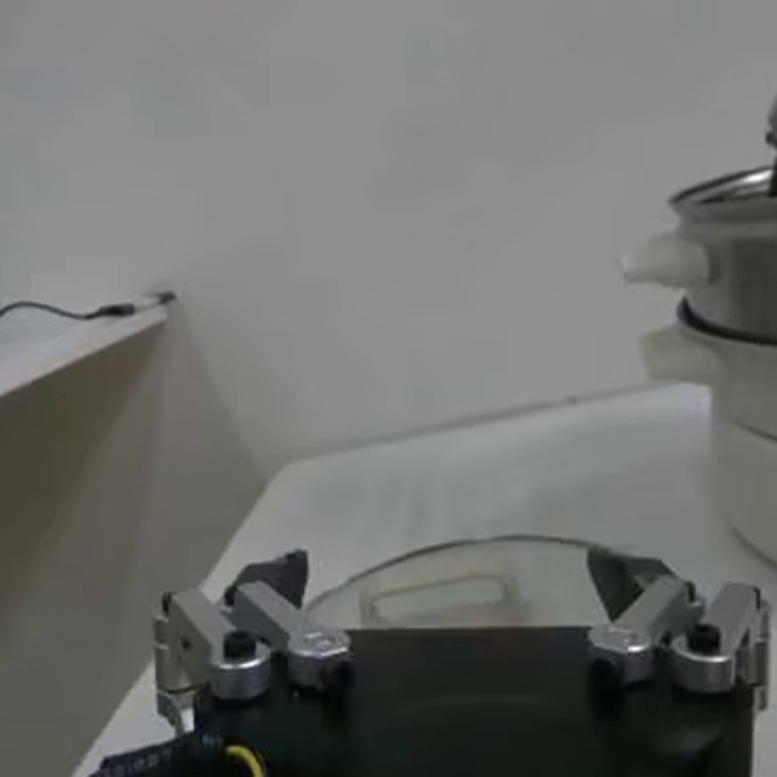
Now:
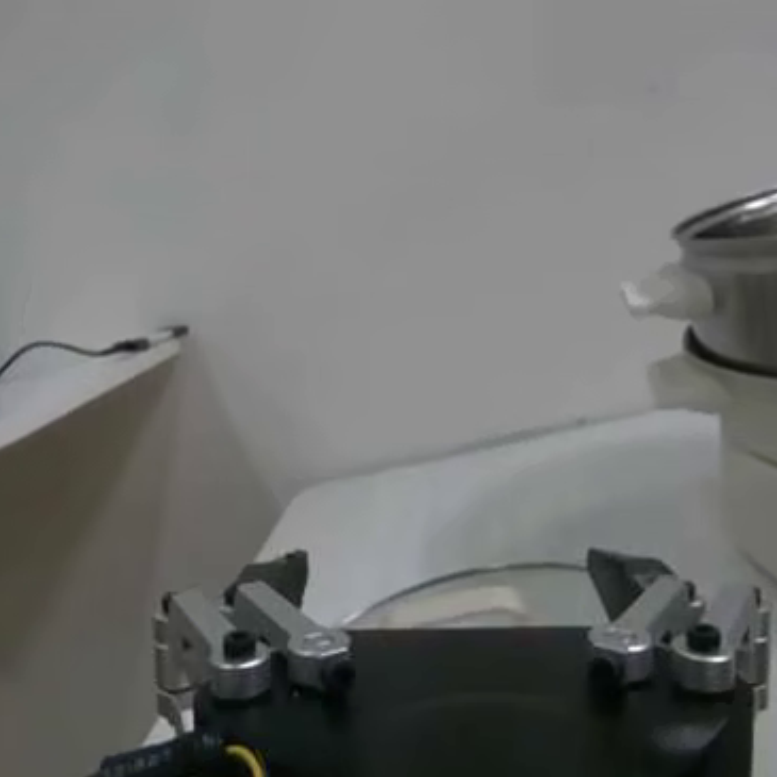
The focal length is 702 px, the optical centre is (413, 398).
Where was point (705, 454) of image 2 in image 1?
[696, 428]
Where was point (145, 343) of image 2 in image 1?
[131, 308]
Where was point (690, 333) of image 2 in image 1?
[684, 304]
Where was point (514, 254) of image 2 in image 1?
[508, 227]
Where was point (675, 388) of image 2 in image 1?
[668, 357]
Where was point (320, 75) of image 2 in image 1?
[315, 38]
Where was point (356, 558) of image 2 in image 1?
[340, 529]
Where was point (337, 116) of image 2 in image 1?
[332, 80]
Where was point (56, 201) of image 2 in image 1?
[42, 160]
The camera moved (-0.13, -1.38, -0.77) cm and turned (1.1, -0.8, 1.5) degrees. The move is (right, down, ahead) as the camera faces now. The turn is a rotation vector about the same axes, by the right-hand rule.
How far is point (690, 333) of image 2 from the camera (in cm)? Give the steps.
Same point in image 1: (684, 304)
Lens distortion: small
With the camera's turn undone = (684, 304) rotated by (-1.1, 0.8, -1.5) degrees = (692, 310)
Parallax in y = 310 − 333 = -23 px
Pixels from centre = 310 − 398 = -88 px
Depth = (focal length × move down − pixels from centre × move ahead) ÷ parallax = (702 × (-1.38) − (-88) × (-0.77)) ÷ (-23) = (-968.76 − 67.76) ÷ (-23) = -1036.52 ÷ (-23) = 45.1 cm
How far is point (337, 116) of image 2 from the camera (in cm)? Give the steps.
Same point in image 1: (332, 80)
Lens distortion: small
With the camera's turn undone = (332, 80) rotated by (-1.1, 0.8, -1.5) degrees = (335, 99)
Parallax in y = 99 − 116 = -17 px
Pixels from centre = 99 − 398 = -299 px
Depth = (focal length × move down − pixels from centre × move ahead) ÷ parallax = (702 × (-1.38) − (-299) × (-0.77)) ÷ (-17) = (-968.76 − 230.23) ÷ (-17) = -1198.99 ÷ (-17) = 70.5 cm
